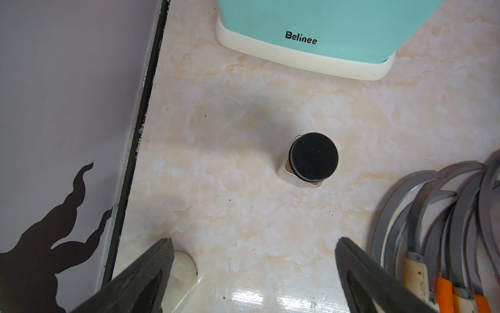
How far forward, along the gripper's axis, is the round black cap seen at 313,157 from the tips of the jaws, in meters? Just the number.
0.08

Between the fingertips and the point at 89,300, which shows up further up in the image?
The fingertips.

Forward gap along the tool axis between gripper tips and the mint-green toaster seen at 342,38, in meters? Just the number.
0.19

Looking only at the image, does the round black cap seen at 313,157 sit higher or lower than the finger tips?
Higher.

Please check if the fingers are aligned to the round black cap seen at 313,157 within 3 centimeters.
No.

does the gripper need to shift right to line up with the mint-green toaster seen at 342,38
Yes.

